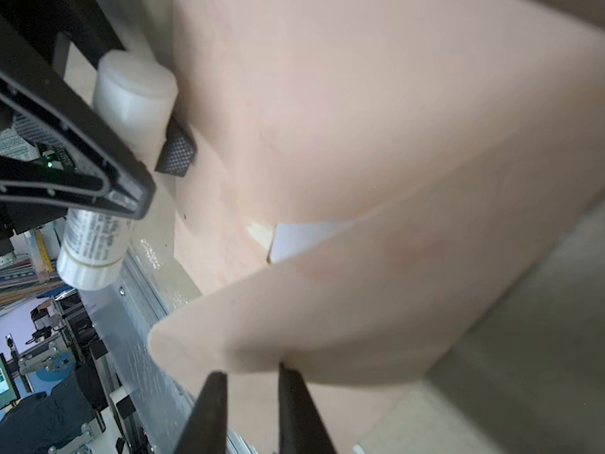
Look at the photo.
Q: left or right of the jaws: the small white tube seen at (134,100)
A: left
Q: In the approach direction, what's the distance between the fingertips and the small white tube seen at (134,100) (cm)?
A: approx. 5.0 centimetres
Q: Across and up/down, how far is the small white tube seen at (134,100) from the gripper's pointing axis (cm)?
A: left 3.3 centimetres / up 5.4 centimetres
